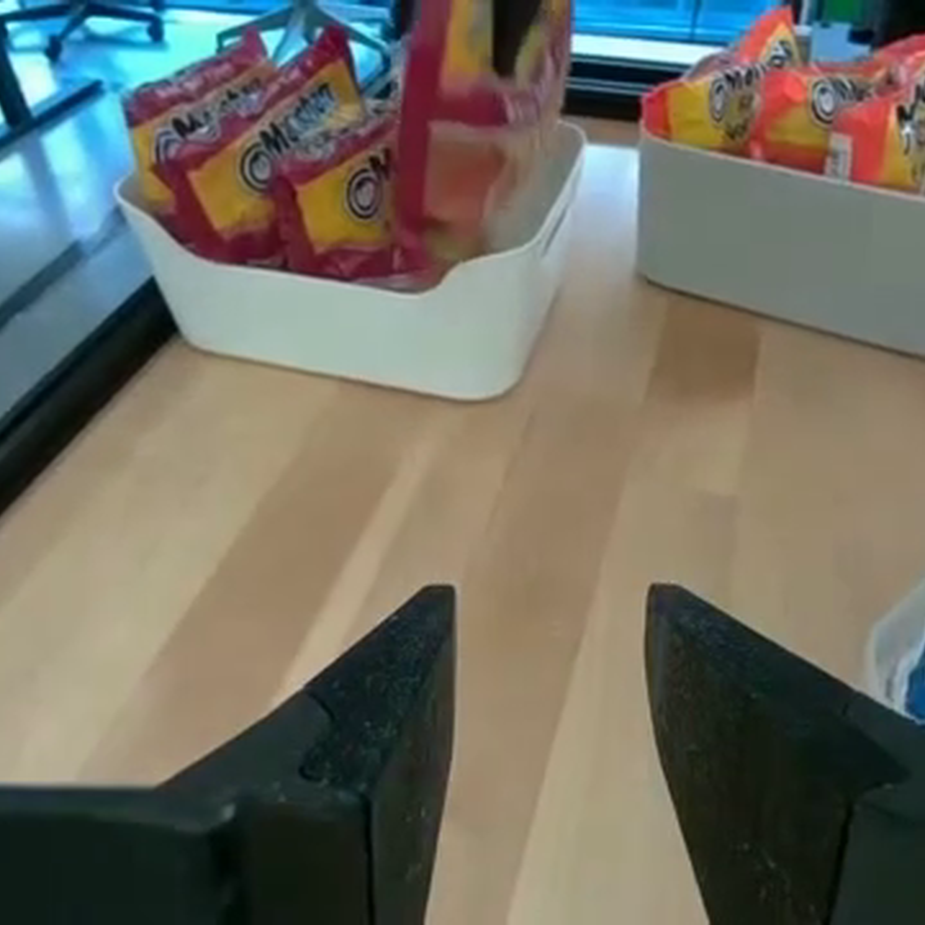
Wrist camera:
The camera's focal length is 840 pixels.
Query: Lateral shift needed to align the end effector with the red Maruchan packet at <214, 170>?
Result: 11.8 cm to the left
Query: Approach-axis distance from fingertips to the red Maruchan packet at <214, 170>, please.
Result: 27.3 cm
